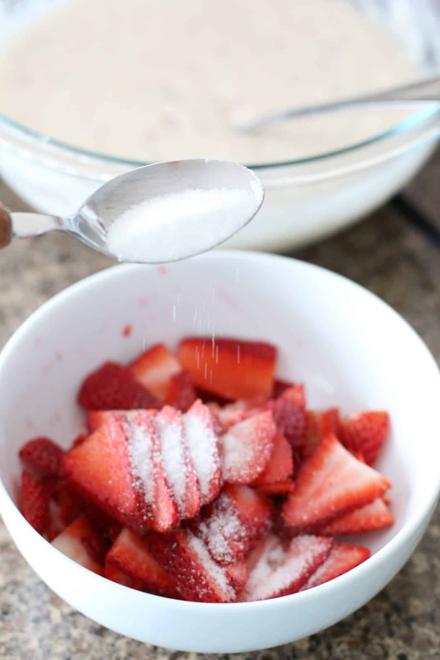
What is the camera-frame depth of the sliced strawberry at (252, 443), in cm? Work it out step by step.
Opposite edges: (251, 414), (251, 483)
Real span across the view ≈ 2.5 cm
Span in pixels = 483 - 414 = 69 px
Focal length ≈ 1840 px
Depth = focal length · real span / span in pixels = 1840 · 2.5 / 69 = 66.7 cm
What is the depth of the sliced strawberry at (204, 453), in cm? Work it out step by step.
Opposite edges: (196, 400), (211, 501)
Real span across the view ≈ 3.6 cm
Span in pixels = √((211 - 196)² + (501 - 400)²) = 102 px
Depth = focal length · real span / span in pixels = 1840 · 3.6 / 102 = 64.9 cm
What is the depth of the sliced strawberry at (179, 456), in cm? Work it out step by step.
Opposite edges: (164, 408), (189, 517)
Real span across the view ≈ 3.9 cm
Span in pixels = √((189 - 164)² + (517 - 408)²) = 112 px
Depth = focal length · real span / span in pixels = 1840 · 3.9 / 112 = 64.1 cm
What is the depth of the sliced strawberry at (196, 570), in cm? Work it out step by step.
Opposite edges: (144, 537), (234, 601)
Real span across the view ≈ 3.8 cm
Span in pixels = √((234 - 144)² + (601 - 537)²) = 110 px
Depth = focal length · real span / span in pixels = 1840 · 3.8 / 110 = 63.6 cm
